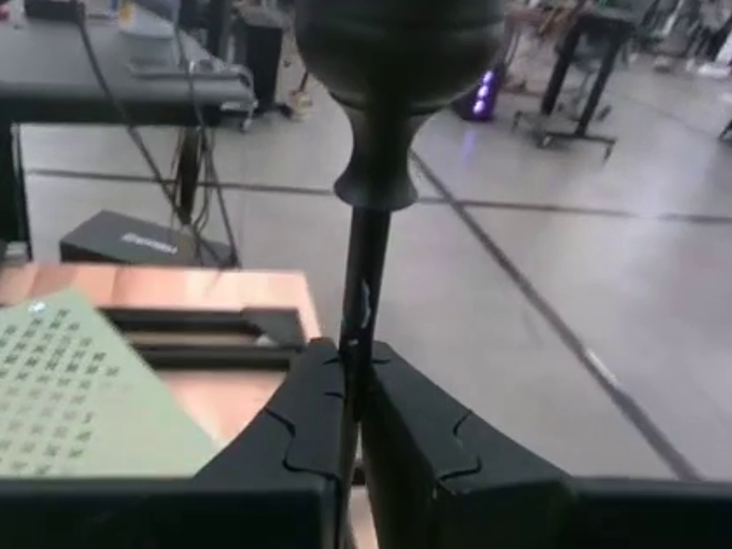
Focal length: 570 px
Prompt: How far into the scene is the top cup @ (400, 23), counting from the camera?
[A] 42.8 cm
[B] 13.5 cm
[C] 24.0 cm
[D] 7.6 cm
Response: D

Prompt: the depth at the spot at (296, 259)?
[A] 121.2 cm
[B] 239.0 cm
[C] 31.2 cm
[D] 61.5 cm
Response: B

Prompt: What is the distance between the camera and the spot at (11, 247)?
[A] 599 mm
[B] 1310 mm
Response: A

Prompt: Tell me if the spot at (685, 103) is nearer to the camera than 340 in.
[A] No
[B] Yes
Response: B

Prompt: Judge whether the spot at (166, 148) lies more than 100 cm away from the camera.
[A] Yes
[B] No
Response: A

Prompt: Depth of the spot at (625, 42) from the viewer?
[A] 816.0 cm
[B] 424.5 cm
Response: B

